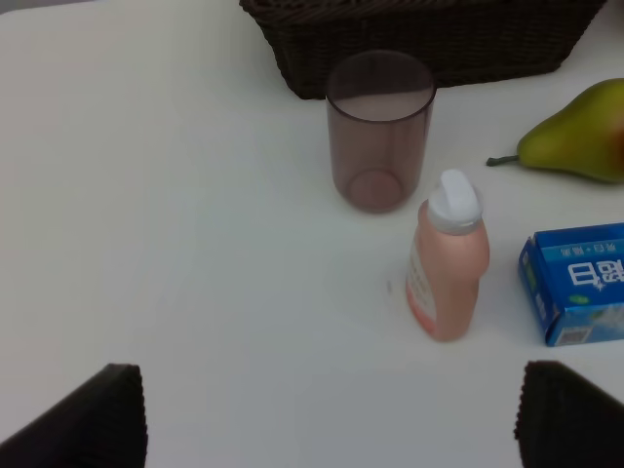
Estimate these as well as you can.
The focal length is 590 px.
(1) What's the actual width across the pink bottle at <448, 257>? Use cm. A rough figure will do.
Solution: I'd put it at 4 cm.
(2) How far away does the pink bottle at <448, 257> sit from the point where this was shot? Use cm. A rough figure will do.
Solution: The pink bottle at <448, 257> sits about 25 cm away.
